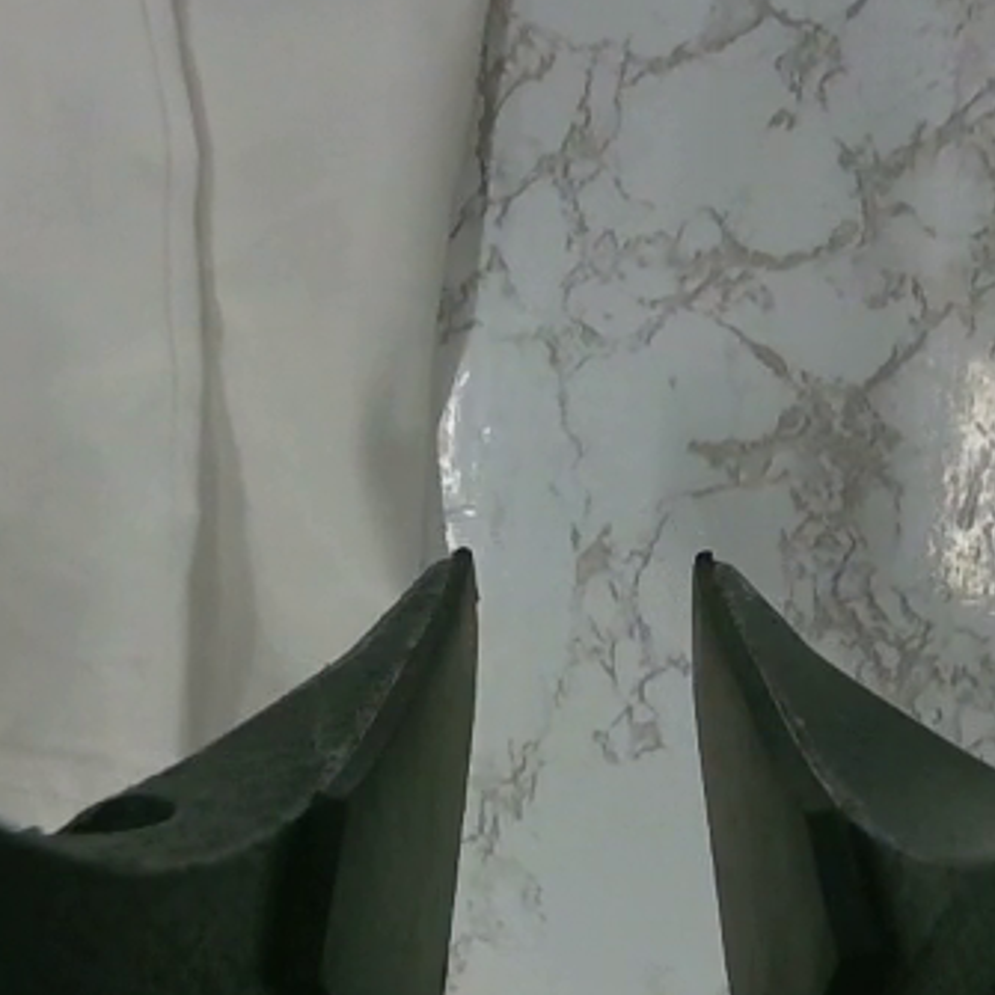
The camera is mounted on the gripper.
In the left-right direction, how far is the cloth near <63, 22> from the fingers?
Left: 9.2 centimetres

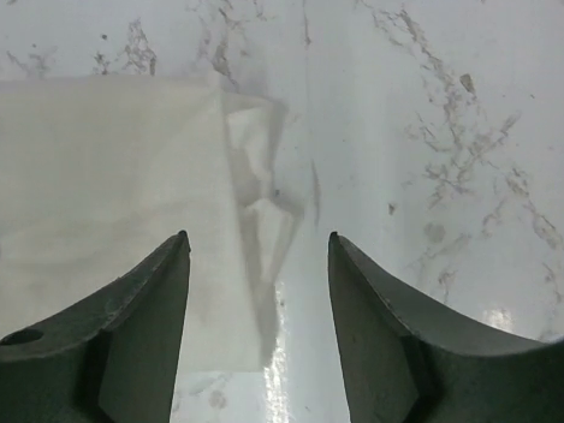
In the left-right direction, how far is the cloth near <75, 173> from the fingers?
Left: 11.3 centimetres

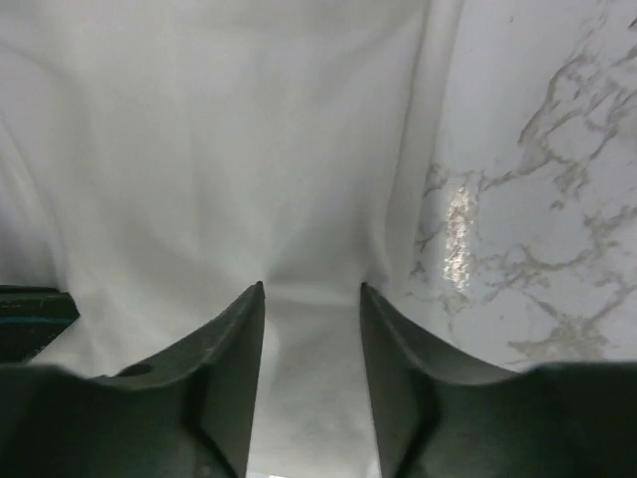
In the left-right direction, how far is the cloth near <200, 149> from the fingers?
Left: 4.5 centimetres

